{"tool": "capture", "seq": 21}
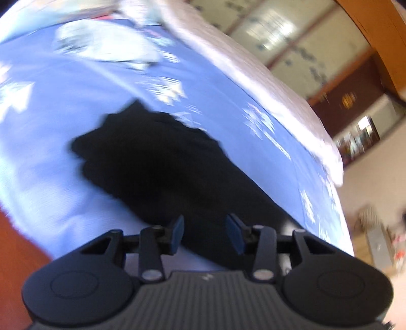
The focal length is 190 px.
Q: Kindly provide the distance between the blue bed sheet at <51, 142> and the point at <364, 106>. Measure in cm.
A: 327
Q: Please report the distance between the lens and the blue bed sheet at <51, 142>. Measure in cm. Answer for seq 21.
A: 18
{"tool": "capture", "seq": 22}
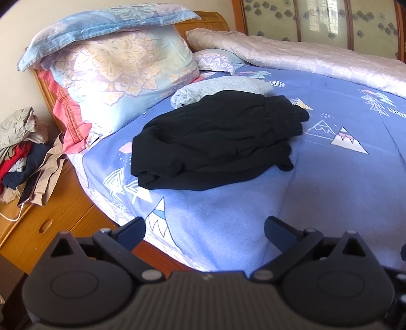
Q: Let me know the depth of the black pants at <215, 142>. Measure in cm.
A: 27
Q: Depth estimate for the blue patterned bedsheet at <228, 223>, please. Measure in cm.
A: 23
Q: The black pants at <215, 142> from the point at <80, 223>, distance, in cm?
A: 62
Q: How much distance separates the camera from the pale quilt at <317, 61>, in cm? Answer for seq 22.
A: 73
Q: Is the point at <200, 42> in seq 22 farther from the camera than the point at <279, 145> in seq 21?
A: yes
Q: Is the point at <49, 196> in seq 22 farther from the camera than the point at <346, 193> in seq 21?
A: no
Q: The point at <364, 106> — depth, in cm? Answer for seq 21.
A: 198
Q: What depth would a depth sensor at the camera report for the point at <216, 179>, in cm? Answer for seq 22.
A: 27
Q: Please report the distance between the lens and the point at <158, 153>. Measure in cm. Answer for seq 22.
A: 27
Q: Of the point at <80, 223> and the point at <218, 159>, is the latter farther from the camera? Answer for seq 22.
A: no
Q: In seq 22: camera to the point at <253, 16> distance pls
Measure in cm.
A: 163
